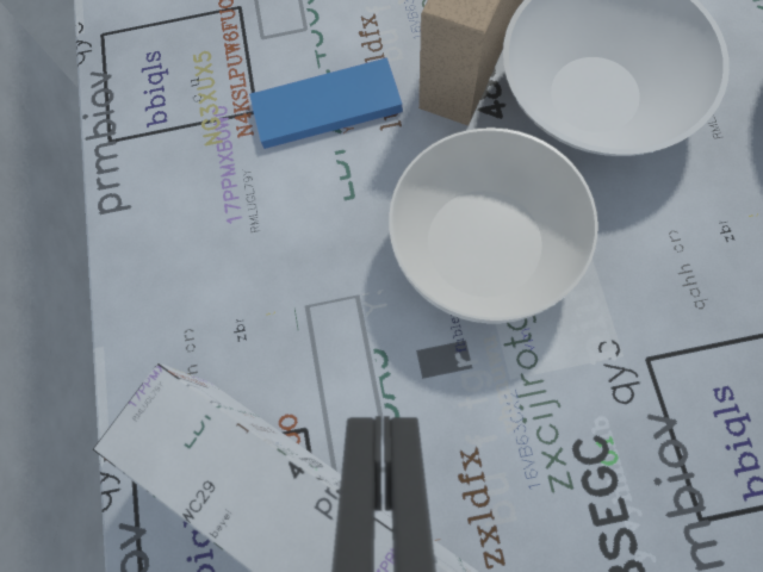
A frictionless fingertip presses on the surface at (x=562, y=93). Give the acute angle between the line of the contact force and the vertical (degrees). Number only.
0
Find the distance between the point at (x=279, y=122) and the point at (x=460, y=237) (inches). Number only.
4.8
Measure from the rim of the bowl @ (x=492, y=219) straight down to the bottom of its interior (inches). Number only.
1.2
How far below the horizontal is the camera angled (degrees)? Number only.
73
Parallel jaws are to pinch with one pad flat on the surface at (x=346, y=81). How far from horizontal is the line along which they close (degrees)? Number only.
90
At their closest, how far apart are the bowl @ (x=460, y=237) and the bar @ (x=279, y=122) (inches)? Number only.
1.9
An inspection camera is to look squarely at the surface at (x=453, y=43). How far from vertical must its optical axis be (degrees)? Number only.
90
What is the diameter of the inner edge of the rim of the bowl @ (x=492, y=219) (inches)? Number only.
3.8
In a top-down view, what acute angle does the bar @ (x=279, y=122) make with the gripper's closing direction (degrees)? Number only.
15
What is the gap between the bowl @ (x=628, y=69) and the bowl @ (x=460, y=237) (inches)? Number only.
0.2
